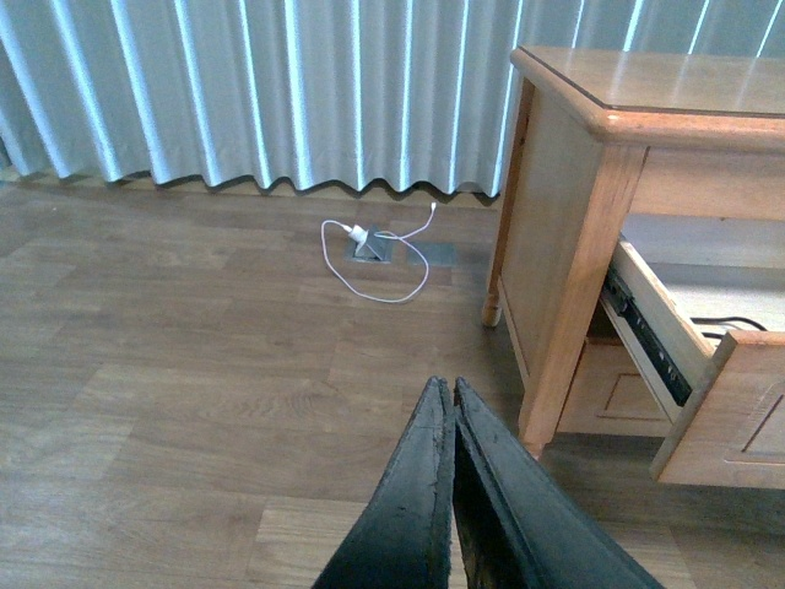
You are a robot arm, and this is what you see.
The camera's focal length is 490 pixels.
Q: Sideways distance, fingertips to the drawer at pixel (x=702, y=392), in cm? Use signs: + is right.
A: 20.3
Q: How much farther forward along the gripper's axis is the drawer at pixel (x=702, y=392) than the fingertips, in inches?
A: 7.0
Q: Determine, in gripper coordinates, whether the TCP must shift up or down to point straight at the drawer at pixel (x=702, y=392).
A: down
